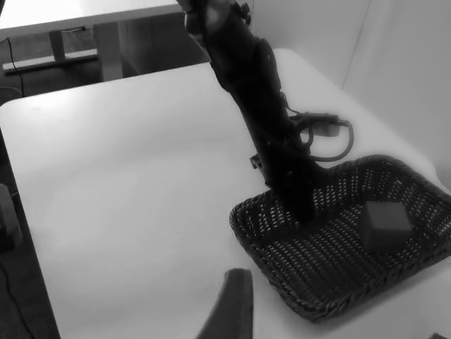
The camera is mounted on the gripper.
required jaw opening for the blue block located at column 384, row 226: 79 mm
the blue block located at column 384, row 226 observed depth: 584 mm
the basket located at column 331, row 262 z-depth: 612 mm
